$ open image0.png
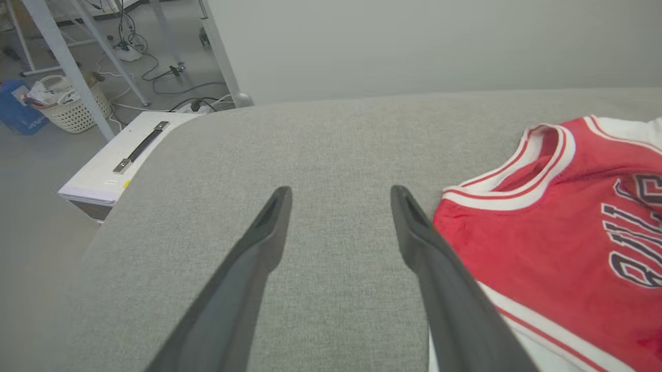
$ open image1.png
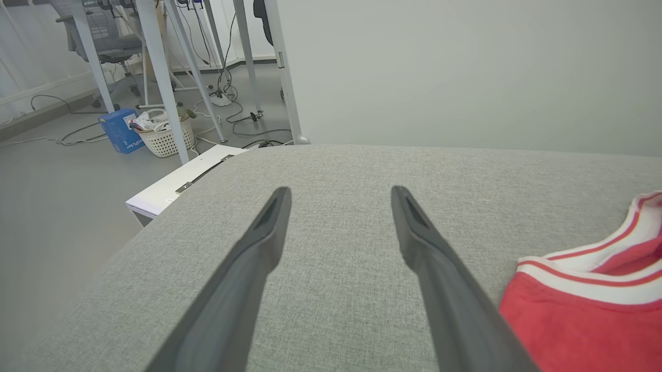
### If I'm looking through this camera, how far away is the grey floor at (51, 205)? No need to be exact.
99 centimeters

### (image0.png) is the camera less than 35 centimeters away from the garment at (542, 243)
yes

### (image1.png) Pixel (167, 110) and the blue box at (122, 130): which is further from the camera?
the blue box at (122, 130)

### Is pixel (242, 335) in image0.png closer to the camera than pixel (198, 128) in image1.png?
yes

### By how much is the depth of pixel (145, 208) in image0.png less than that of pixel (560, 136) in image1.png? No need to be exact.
20 centimeters

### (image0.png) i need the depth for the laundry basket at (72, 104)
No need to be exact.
93 centimeters

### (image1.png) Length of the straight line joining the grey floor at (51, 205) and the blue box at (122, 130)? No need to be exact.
45 centimeters

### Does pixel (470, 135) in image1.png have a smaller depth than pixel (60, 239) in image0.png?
yes

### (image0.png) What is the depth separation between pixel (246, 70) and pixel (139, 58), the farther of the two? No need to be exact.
89 centimeters

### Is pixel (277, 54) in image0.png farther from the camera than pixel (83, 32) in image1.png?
no

